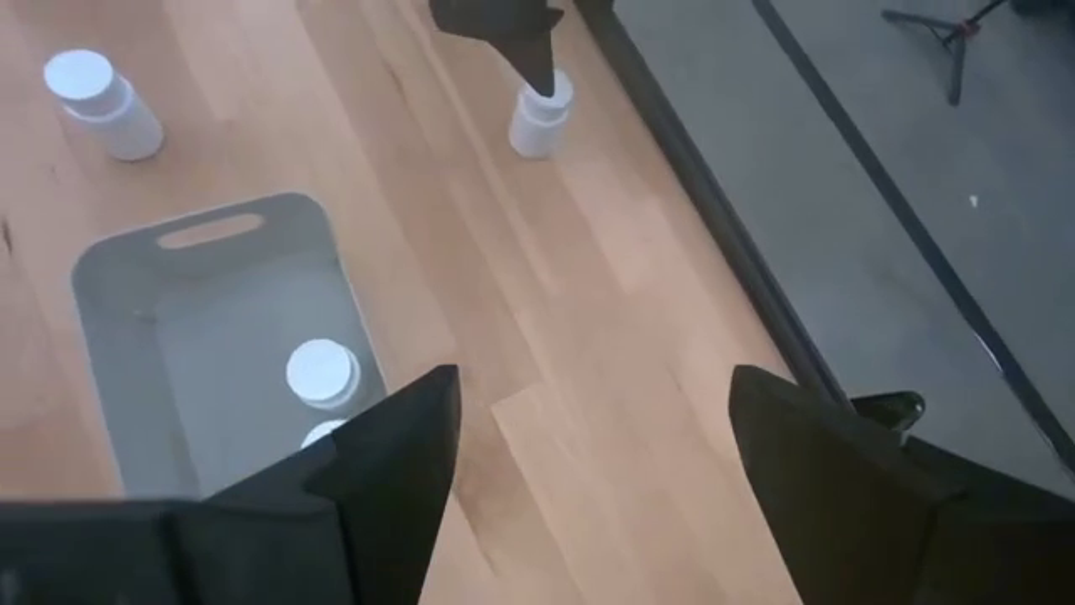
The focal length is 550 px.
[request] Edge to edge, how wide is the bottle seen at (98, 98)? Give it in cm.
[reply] 4.0 cm
